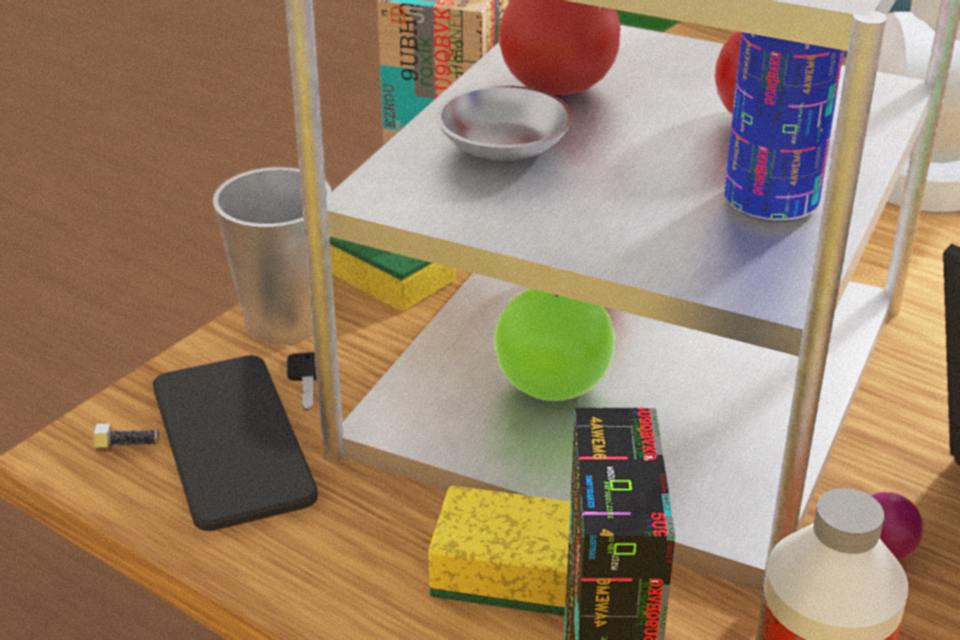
Between the sponge near (501, 550) and the phone near (233, 443), the one that lies farther from the camera is the phone.
Comparing how far the cup near (267, 252) and the spot at (127, 362) are from the camera, the farther is the spot at (127, 362).
Measured from the camera, the spot at (389, 400) is 36 in away.
The direct distance between the spot at (795, 404) and the cup near (267, 252) works out to 15 in.
Of the spot at (795, 404) and the key near (303, 373), the camera is closer to the spot at (795, 404).
The camera is separated from the spot at (161, 578) by 32 in.
Relative to the camera, the spot at (47, 513) sits at a depth of 34 in.
The vector from the phone near (233, 443) to the sponge near (501, 550) has a length of 8 in.
